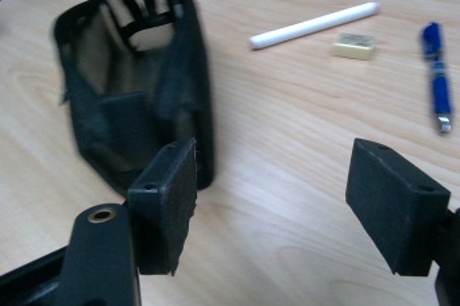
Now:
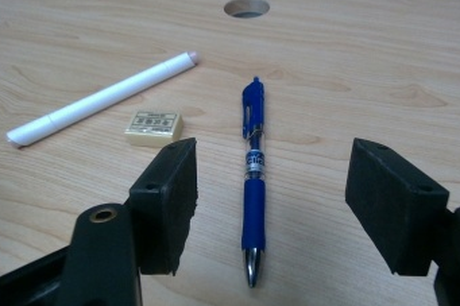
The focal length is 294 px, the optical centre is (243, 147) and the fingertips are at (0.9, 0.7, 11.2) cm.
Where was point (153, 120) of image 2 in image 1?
[355, 38]
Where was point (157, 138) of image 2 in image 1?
[358, 50]
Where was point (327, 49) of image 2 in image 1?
out of view
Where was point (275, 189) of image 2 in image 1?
[455, 90]
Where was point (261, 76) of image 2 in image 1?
[436, 22]
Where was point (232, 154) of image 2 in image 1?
[415, 68]
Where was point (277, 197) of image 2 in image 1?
[456, 95]
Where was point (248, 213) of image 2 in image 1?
[438, 94]
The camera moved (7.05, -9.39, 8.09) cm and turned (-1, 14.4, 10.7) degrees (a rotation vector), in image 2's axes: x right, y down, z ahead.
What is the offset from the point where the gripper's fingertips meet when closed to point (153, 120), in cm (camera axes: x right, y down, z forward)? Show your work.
Match in image 1: (355, 38)
Lens distortion: small
Without the rotation = (355, 38) rotated by (1, -14.4, -10.7) degrees = (256, 27)
Parallax in x = 256 - 153 = 103 px
Pixels from centre = 256 - 243 = 13 px
Depth = (focal length * move right - pixels from centre * move ahead) / parallax = (294 * 7.05 - 13 * 8.09) / 103 = (2072.7 - 105.17) / 103 = 1967.53 / 103 = 19.1 cm
Right of the camera = (x - centre x) * depth / focal length = (153 - 243) * 19.1 / 294 = -5.8 cm
Down from the camera = (y - centre y) * depth / focal length = (120 - 147) * 19.1 / 294 = -1.8 cm
From the fingertips = (right, down, depth) - fingertips = (-5.8, -1.8, 19.1) - (0.9, 0.7, 11.2) = (-6.7, -2.5, 7.9) cm
Is that point where the fingertips would close? no
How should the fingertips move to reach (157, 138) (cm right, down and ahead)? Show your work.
Match in image 1: (358, 50)
Lens distortion: small
Without the rotation = (358, 50) rotated by (1, -14.4, -10.7) degrees = (261, 38)
Parallax in x = 261 - 157 = 104 px
Pixels from centre = 261 - 243 = 18 px
Depth = (focal length * move right - pixels from centre * move ahead) / parallax = (294 * 7.05 - 18 * 8.09) / 104 = (2072.7 - 145.62) / 104 = 1927.08 / 104 = 18.5 cm
Right of the camera = (x - centre x) * depth / focal length = (157 - 243) * 18.5 / 294 = -5.4 cm
Down from the camera = (y - centre y) * depth / focal length = (138 - 147) * 18.5 / 294 = -0.6 cm
From the fingertips = (right, down, depth) - fingertips = (-5.4, -0.6, 18.5) - (0.9, 0.7, 11.2) = (-6.3, -1.3, 7.3) cm
Is that point where the fingertips would close? no
